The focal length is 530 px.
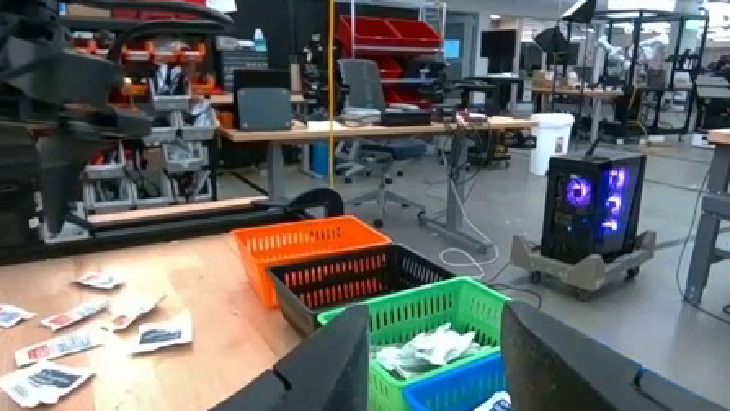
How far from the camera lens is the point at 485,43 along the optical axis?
5028mm

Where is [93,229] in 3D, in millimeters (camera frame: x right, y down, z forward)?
(-364, 33, 720)

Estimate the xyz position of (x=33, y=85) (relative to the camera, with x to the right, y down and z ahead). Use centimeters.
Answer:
(-21.5, -7.7, 35.3)

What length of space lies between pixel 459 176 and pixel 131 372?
2893mm

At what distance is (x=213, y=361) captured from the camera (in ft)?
1.44

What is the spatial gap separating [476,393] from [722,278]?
2.97 m

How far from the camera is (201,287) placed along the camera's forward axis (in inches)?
22.93

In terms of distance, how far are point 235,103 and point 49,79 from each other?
6.693ft

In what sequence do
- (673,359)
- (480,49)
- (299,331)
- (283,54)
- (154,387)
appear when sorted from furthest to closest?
1. (480,49)
2. (283,54)
3. (673,359)
4. (299,331)
5. (154,387)

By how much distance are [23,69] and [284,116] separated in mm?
2072

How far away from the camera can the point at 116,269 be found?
63.3cm

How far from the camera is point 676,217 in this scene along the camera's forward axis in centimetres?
369.3

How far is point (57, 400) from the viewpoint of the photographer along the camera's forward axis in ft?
1.26

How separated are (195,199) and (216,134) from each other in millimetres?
301

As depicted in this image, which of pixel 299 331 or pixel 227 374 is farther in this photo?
pixel 299 331

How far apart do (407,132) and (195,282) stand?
210.2 centimetres

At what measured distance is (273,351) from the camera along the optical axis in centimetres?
45.5

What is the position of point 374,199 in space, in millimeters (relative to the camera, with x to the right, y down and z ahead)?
(73, -36, 3777)

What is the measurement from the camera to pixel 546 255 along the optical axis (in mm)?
2569

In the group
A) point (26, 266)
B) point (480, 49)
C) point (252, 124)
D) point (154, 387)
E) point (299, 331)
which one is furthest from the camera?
point (480, 49)

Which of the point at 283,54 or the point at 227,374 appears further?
the point at 283,54

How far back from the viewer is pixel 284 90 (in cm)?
237.5
